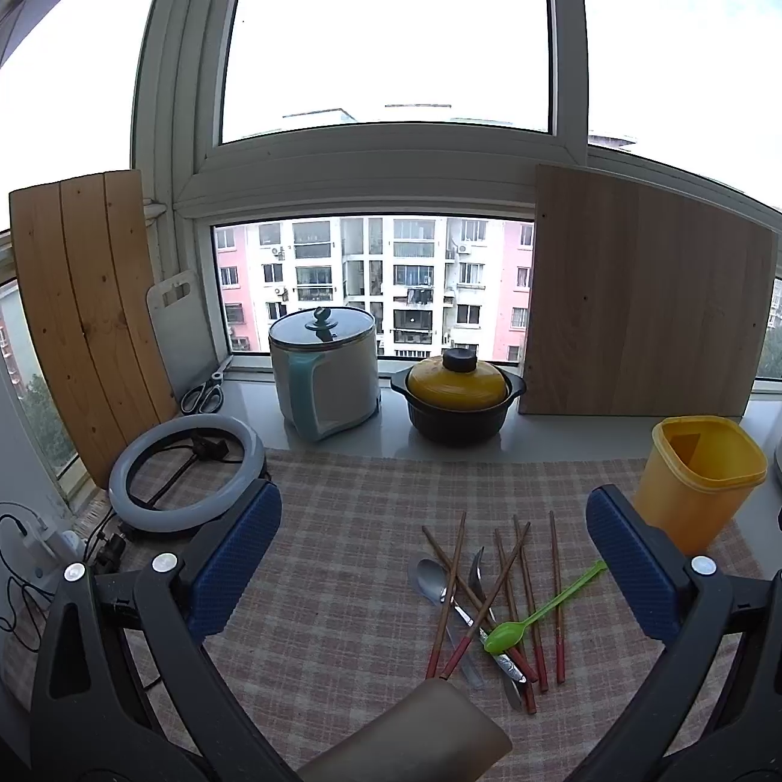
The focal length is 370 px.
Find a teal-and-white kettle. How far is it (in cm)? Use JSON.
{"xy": [325, 373], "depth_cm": 49.1}
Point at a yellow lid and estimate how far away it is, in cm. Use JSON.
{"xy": [457, 390], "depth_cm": 50.4}
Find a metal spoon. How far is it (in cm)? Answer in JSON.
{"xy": [432, 579], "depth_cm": 33.9}
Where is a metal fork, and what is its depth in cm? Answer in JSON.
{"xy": [476, 571], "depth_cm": 34.7}
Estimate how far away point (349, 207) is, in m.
0.558
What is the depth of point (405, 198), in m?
0.537
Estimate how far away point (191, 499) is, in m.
0.399
